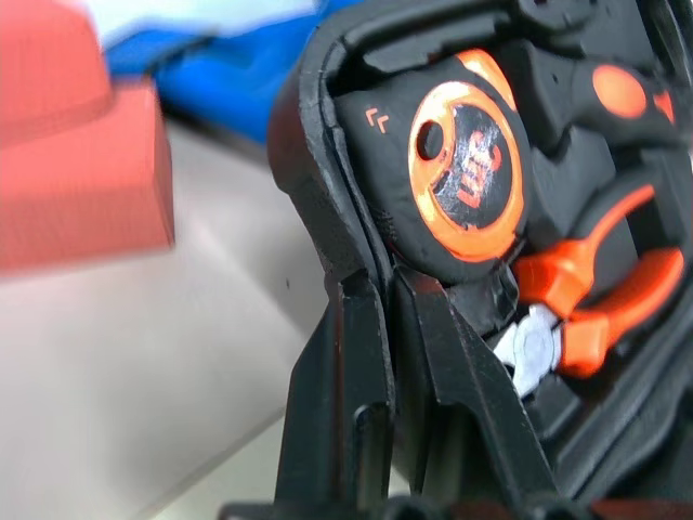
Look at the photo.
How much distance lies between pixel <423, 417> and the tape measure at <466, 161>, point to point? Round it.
They're about 0.07 m apart.
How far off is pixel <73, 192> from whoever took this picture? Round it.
0.18 m.
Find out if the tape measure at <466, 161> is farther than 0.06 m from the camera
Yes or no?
Yes.
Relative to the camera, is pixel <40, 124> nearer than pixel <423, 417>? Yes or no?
No.
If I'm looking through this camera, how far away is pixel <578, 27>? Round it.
The camera is 0.14 m from pixel <578, 27>.
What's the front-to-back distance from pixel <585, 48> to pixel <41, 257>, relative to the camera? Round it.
It's 0.05 m deeper.
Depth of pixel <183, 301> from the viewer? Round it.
It's 0.20 m away.
